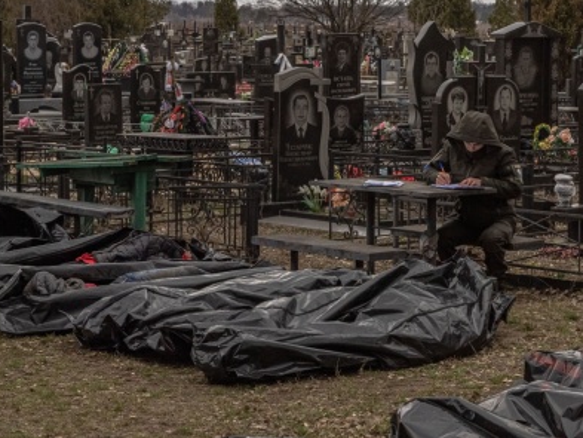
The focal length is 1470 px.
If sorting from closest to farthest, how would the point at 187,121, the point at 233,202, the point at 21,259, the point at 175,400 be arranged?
the point at 175,400 → the point at 21,259 → the point at 233,202 → the point at 187,121

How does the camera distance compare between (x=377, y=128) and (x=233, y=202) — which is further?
(x=377, y=128)

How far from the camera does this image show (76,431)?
7.84 meters

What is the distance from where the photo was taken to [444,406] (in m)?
6.73

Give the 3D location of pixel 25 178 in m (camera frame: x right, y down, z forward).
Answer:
(-3.87, -0.59, 21.62)

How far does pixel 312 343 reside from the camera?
30.1ft

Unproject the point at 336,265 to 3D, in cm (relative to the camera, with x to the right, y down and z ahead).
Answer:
(42, 44, 1400)

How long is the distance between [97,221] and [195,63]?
26.8 metres

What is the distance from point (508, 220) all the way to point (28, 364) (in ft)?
13.8

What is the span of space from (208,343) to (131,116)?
1768 cm

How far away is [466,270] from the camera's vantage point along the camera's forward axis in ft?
33.5

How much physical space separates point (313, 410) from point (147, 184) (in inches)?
261

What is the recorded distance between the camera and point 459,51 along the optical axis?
3467cm

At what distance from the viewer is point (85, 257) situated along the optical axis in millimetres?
11667

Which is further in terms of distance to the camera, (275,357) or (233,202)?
(233,202)

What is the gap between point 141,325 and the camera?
385 inches

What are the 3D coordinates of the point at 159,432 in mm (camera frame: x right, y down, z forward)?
(-697, 1128, 7819)

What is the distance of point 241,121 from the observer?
25.4 meters

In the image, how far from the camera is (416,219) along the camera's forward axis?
16.6 meters

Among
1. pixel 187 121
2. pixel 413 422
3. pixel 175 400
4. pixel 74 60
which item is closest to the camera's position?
pixel 413 422

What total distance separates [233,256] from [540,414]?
745cm

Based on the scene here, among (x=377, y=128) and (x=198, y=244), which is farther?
(x=377, y=128)

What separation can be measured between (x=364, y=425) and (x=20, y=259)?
456 centimetres
